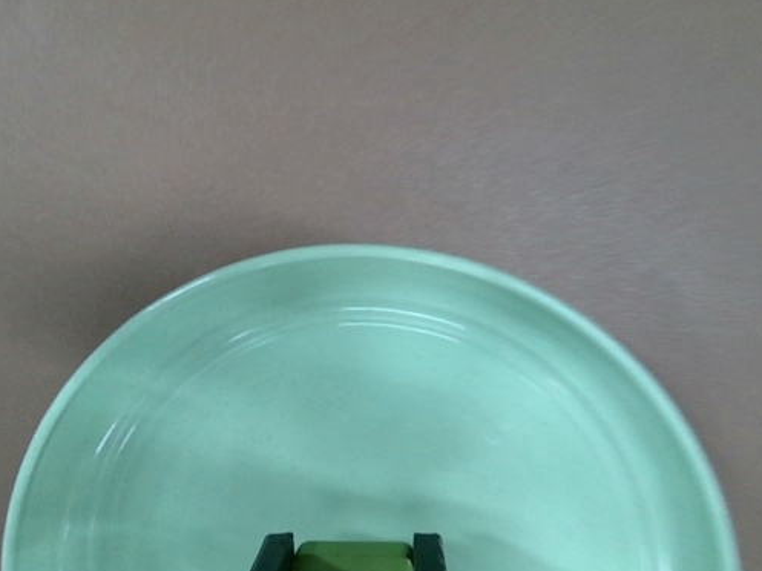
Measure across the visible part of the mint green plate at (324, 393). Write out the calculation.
True size ≈ 17.8 cm
Edge pixels: (31, 444), (718, 488)
Size in pixels = √((718 - 31)² + (488 - 444)²) = 688 px
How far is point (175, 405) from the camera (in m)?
0.174
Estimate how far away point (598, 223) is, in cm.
16.6
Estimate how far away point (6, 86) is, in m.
0.171
